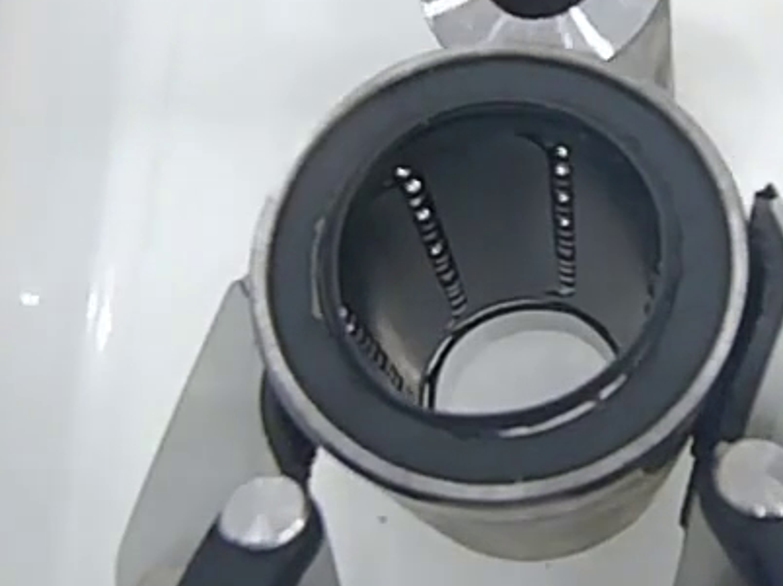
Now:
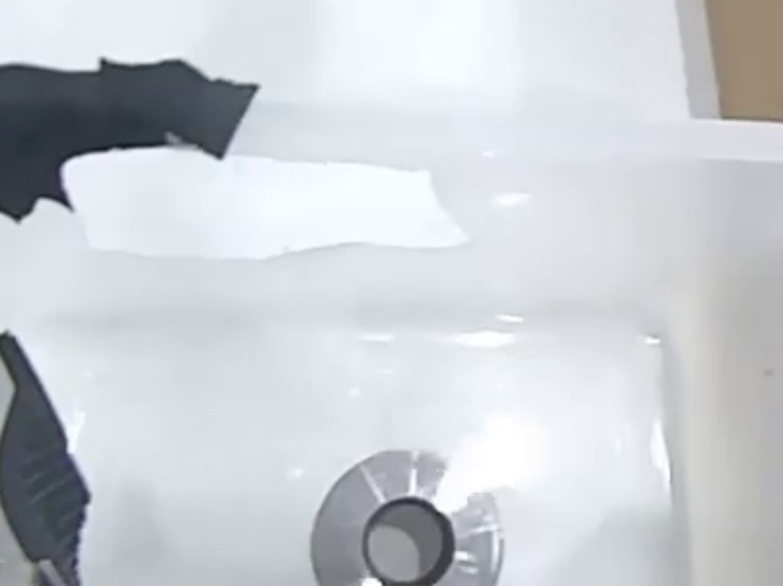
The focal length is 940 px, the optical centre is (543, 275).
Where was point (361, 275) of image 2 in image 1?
out of view
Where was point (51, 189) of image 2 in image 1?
out of view
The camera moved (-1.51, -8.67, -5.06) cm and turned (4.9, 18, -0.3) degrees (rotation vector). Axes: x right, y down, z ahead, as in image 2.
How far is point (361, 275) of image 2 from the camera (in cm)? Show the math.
Same point in image 1: out of view, so can't triangulate
Depth by eye ≈ 22.7 cm
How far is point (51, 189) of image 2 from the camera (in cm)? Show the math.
Same point in image 1: out of view, so can't triangulate
Depth by eye ≈ 16.8 cm
